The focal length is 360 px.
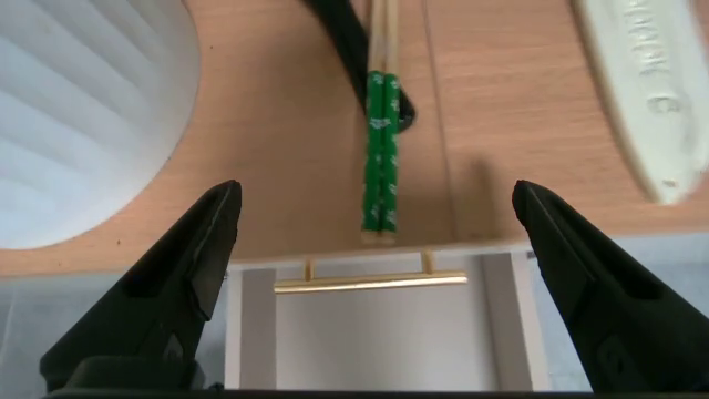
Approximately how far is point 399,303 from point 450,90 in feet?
1.328

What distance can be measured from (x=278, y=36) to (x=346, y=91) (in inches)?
2.17

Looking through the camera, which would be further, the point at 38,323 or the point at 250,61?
the point at 38,323

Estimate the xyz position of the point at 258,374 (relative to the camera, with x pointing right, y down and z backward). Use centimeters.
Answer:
(-11.7, 21.8, -44.6)

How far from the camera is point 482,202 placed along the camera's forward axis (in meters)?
0.174

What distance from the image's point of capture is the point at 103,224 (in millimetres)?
195

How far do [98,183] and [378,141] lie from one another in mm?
138

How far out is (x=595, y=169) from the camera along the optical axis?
6.81 inches

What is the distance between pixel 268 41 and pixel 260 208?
3.89 inches

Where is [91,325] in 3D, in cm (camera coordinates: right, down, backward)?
(-5.2, 2.5, -7.1)

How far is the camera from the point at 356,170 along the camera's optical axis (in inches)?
7.27

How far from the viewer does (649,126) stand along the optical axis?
16.9 cm

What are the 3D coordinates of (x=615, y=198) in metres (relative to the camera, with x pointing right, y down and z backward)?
(0.122, 0.000, -0.167)

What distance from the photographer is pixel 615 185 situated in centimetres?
17.0

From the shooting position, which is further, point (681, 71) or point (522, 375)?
point (522, 375)

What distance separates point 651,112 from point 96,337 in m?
0.227

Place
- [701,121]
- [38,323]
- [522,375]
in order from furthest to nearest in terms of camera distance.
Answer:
[38,323]
[522,375]
[701,121]

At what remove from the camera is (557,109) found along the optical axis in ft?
0.595

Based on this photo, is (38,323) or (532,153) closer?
(532,153)

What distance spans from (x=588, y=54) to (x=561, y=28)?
0.021 meters

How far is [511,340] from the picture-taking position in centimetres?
43.8

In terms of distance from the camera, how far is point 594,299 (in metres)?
0.085

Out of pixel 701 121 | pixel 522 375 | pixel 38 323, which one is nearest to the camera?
pixel 701 121
